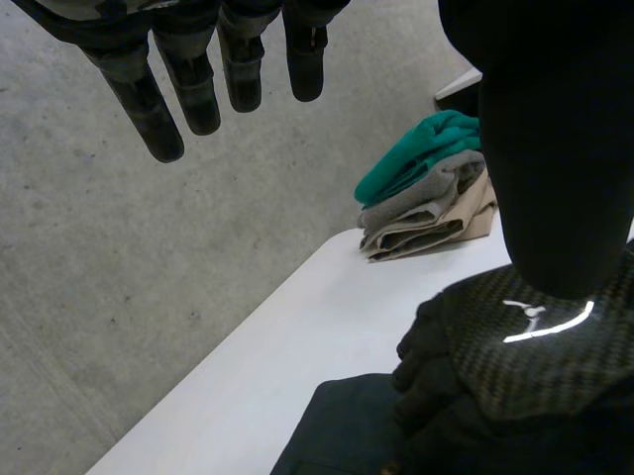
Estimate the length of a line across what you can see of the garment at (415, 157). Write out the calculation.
True size ≈ 7.0 cm
Endpoints: (403, 136), (424, 174)
Apparent size = √((424 - 403)² + (174 - 136)²) = 43 px
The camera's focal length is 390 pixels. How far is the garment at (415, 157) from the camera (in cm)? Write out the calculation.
Distance from the camera = focal length · true size / apparent size = 390 · 7.0 / 43 = 63.5 cm
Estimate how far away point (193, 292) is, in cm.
71.0
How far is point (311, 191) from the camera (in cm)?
99.5
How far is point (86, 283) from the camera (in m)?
0.586
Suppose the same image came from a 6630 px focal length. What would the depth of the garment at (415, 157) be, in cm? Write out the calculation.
Distance from the camera = focal length · true size / apparent size = 6630 · 7.0 / 43 = 1079.3 cm
